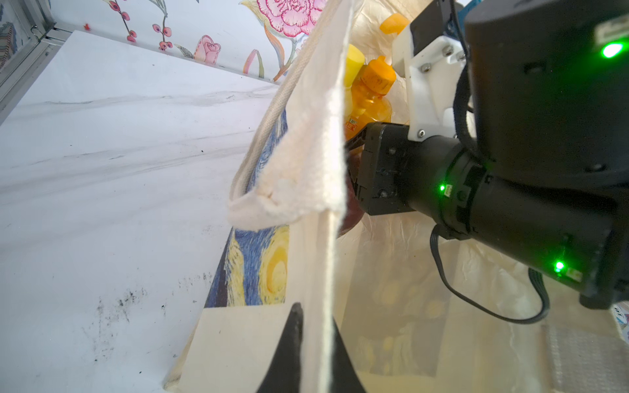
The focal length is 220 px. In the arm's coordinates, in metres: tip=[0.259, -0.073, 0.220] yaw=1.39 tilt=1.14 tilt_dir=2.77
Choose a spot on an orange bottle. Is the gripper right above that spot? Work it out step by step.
Orange bottle: at (372, 109)
Spot straight below the gripper: (244, 346)
Gap right in the picture ≈ 0.079 m
Gap up in the picture ≈ 0.198 m
Picture right, in the arm's axes = (cos(yaw), sin(yaw)) = (cos(1.39), sin(1.39)) = (0.180, 0.984)
Picture up, in the arm's axes = (-sin(yaw), cos(yaw)) = (-0.984, 0.180)
Move = gap right × picture right + gap up × picture up = 0.079 × (0.180, 0.984) + 0.198 × (-0.984, 0.180) = (-0.181, 0.113) m
New position = tip + move = (0.259, -0.073) + (-0.181, 0.113) = (0.078, 0.040) m
Length of the move = √((-0.181)² + 0.113²) = 0.213 m
Lined up (within 0.02 m)? 0.213 ≥ 0.02, so no
